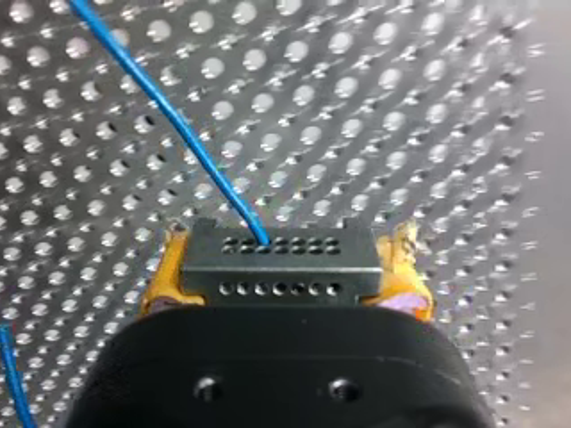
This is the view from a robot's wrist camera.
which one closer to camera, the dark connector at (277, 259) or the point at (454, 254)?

the dark connector at (277, 259)

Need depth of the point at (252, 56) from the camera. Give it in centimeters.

24.7 cm

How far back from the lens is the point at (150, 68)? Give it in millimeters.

253 mm

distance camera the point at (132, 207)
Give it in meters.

0.290 m

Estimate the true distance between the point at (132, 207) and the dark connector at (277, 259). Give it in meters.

0.192 m

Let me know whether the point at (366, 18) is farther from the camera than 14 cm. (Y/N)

Y

